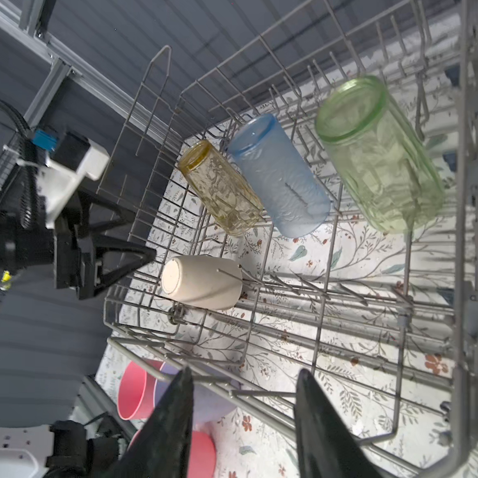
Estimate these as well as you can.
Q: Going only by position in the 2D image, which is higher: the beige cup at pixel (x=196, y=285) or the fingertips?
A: The beige cup at pixel (x=196, y=285).
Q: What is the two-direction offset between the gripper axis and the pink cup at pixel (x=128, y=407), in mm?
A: Left by 185mm; down by 338mm.
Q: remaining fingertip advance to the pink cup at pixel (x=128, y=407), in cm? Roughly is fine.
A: 20cm.
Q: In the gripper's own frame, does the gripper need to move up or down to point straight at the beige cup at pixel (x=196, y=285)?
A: Down.
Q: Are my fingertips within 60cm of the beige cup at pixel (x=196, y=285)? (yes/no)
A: Yes.
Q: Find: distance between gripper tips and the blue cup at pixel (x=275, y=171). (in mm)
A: 247mm.
